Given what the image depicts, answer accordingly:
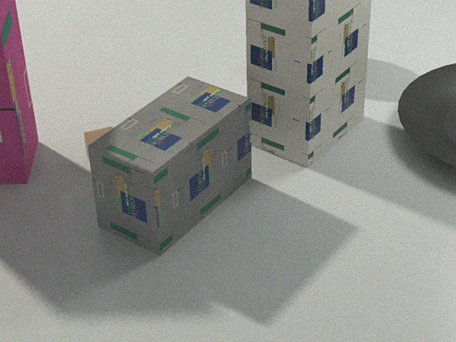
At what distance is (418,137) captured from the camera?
2.705ft

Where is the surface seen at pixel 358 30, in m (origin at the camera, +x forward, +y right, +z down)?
(0.813, 0.108, -0.116)

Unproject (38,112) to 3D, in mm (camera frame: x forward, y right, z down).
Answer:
(903, -174, -54)

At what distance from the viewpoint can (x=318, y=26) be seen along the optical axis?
753 millimetres

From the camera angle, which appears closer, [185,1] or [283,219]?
[283,219]

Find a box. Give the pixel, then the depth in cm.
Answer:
(172, 163), 70.5 cm

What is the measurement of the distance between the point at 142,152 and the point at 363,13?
0.232 meters

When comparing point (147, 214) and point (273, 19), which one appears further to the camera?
point (273, 19)

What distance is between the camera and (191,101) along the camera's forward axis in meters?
0.764

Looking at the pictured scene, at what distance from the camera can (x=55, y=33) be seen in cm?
102.7

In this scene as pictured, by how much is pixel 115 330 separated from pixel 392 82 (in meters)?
0.397

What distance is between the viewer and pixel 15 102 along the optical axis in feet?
2.539

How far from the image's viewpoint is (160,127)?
735 millimetres

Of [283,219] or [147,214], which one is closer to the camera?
[147,214]

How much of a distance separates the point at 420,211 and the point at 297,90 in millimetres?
136

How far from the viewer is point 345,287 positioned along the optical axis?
2.305ft

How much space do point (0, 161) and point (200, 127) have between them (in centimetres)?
17.9

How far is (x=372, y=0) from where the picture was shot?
107.2cm
